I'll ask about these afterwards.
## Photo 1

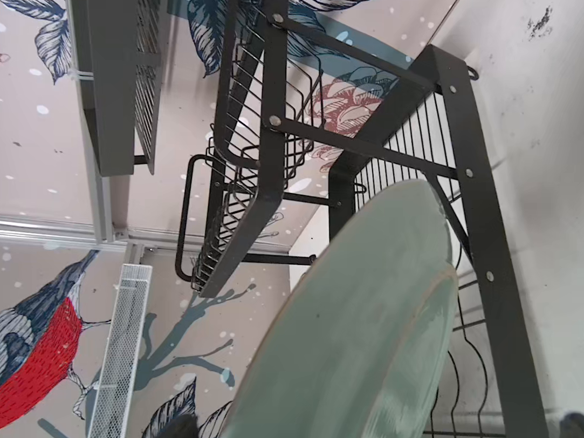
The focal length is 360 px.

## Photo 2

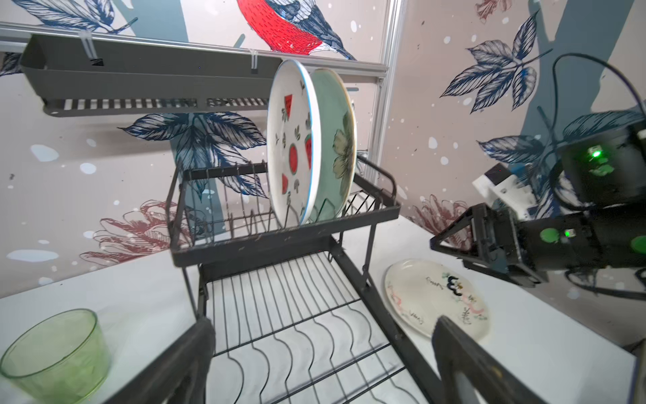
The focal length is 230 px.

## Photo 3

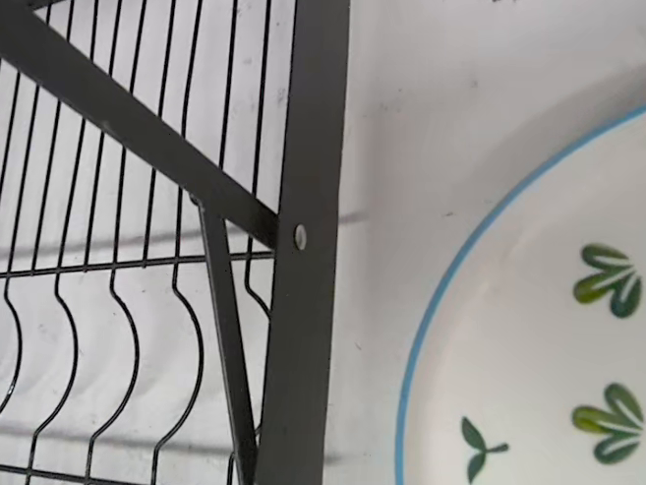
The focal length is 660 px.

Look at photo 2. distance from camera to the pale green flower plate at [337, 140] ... 11 in
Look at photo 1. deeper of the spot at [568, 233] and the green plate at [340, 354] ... The spot at [568, 233]
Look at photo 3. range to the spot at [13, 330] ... 13 in
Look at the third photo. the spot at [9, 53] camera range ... 5 in
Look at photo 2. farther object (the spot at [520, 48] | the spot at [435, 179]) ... The spot at [435, 179]
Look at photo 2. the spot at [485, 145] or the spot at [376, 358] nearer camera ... The spot at [376, 358]
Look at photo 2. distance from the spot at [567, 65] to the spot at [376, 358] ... 24 in
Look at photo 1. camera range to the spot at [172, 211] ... 36 in
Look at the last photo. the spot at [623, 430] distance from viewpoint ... 8 in
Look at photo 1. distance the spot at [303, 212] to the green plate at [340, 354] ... 32 in
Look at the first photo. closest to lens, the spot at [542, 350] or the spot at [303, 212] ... The spot at [542, 350]
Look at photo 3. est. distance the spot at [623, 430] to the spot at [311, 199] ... 5 in
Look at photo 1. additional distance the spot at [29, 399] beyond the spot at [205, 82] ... 6 in
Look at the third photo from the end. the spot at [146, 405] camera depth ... 33 in
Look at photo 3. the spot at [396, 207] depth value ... 11 in
